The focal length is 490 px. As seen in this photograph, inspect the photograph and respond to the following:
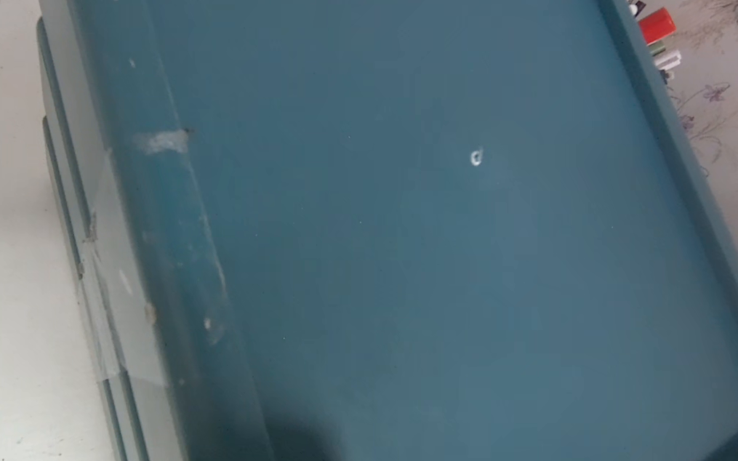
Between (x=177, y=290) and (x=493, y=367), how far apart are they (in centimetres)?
8.7

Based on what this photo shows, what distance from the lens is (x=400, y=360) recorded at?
0.120 meters

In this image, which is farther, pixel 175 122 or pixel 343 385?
pixel 343 385

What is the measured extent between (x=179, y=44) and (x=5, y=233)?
225 millimetres

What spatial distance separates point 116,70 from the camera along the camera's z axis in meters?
0.084

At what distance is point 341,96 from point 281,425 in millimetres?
76

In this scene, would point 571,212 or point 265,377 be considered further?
point 571,212

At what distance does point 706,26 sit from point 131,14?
80.3 cm

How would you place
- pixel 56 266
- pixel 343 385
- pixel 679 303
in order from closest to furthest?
pixel 343 385
pixel 679 303
pixel 56 266

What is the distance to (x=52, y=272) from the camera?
256 millimetres

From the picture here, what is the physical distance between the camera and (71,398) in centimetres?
24.9

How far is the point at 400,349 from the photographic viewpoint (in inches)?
4.77

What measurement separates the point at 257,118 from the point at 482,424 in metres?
0.089

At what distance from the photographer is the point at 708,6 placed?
2.360 ft

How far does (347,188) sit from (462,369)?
5.1 cm

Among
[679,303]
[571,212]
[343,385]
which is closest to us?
[343,385]

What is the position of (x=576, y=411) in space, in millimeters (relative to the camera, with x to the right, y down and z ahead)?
(54, 46, 151)

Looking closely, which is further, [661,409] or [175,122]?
[661,409]

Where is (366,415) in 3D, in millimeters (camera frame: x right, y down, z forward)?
(-2, 38, 112)

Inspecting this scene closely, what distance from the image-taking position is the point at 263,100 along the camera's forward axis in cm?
11.4

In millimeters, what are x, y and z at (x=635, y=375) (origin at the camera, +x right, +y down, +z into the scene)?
(76, 40, 169)

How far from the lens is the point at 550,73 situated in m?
0.179

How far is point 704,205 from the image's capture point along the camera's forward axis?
201 mm
